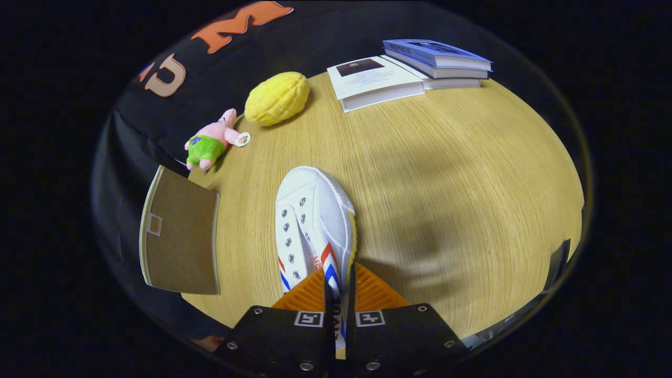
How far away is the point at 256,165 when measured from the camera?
0.32m

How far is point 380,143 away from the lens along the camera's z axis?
220 mm

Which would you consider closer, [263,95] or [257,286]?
[257,286]

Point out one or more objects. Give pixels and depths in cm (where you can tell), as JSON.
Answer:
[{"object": "wooden table", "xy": [446, 173], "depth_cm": 16.8}, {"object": "yellow plush fruit", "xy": [277, 98], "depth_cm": 26.8}, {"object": "white canvas shoe", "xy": [312, 220]}]

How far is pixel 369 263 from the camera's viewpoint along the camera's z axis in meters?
0.16

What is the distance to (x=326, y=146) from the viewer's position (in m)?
0.26

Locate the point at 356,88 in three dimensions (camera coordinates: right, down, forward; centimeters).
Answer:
(2.9, -21.7, 24.8)

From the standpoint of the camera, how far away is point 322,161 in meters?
0.24

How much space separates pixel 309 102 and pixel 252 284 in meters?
0.44

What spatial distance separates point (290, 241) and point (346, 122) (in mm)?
230

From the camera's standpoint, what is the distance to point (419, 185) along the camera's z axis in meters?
0.17

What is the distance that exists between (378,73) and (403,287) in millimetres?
408

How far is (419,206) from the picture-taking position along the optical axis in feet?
0.55

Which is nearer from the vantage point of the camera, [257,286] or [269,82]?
[257,286]

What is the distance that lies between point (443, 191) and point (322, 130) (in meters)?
0.22

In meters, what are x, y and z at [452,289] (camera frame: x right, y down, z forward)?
(0.106, 0.102, 0.114)

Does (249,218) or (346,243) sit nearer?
(346,243)

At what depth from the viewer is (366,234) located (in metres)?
0.17
